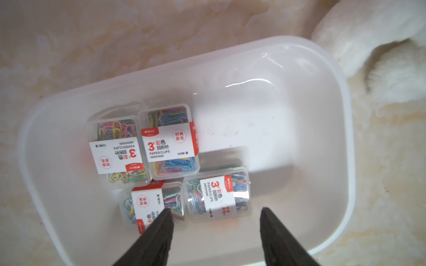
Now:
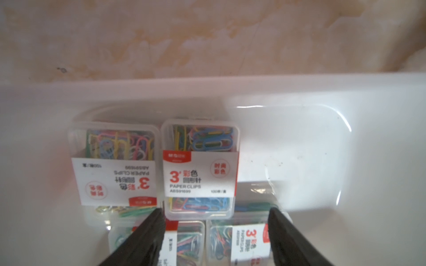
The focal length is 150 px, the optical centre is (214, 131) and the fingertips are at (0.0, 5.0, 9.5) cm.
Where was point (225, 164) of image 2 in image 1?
[182, 132]
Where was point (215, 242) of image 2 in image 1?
[192, 196]
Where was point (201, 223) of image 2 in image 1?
[180, 183]
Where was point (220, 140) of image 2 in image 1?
[179, 118]
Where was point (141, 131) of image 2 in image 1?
[126, 120]
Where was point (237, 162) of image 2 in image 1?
[189, 130]
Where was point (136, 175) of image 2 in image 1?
[127, 148]
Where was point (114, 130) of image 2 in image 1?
[111, 122]
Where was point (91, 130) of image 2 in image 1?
[100, 125]
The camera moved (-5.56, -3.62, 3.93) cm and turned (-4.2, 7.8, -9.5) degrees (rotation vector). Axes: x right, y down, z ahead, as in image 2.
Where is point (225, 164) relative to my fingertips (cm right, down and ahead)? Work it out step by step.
In image 1: (182, 132)
Lens distortion: small
With the camera's turn undone = (182, 132) rotated by (4.2, -7.8, 9.5) degrees = (161, 114)
Disparity in x = 161 - 225 = -64 px
Pixels from centre = 161 - 214 = -53 px
Depth = (focal length × move right - pixels from centre × move ahead) / disparity = (150 × (-5.56) - (-53) × 3.93) / (-64) = (-834 - (-208.29)) / (-64) = -625.71 / (-64) = 9.8 cm
Right of the camera ≈ 0.7 cm
Down from the camera ≈ 2.0 cm
Offset = (right, down, depth) - fingertips = (0.7, 2.0, 9.8) - (0.0, 5.0, 9.5) = (0.7, -3.0, 0.3) cm
Between the fingers? no
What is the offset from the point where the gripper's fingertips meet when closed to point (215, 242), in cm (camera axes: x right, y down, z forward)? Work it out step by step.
In image 1: (192, 196)
Lens distortion: small
With the camera's turn undone = (192, 196) rotated by (4.2, -7.8, 9.5) degrees = (162, 179)
Disparity in y = 179 - 242 = -63 px
Pixels from centre = 179 - 131 = 48 px
Depth = (focal length × move down - pixels from centre × move ahead) / disparity = (150 × (-3.62) - 48 × 3.93) / (-63) = (-543 - 188.64) / (-63) = -731.64 / (-63) = 11.6 cm
Right of the camera ≈ 0.1 cm
Down from the camera ≈ 8.0 cm
Offset = (right, down, depth) - fingertips = (0.1, 8.0, 11.6) - (0.0, 5.0, 9.5) = (0.1, 3.0, 2.1) cm
Between the fingers? no
